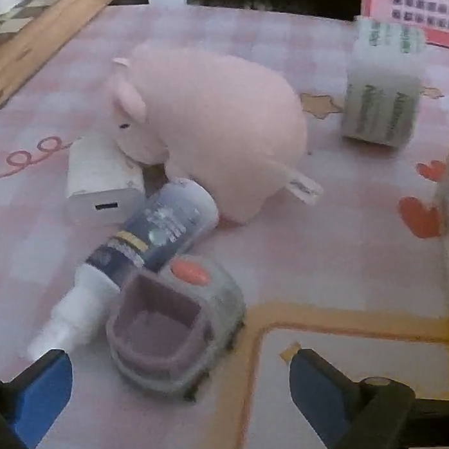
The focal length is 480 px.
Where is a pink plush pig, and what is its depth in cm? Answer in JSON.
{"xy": [224, 121], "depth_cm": 22.4}
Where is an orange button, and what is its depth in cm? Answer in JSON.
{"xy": [184, 269], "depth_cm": 19.1}
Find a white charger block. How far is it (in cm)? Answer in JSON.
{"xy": [105, 183], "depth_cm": 25.6}
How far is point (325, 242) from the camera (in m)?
0.25
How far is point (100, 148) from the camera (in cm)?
27.6
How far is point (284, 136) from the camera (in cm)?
22.7
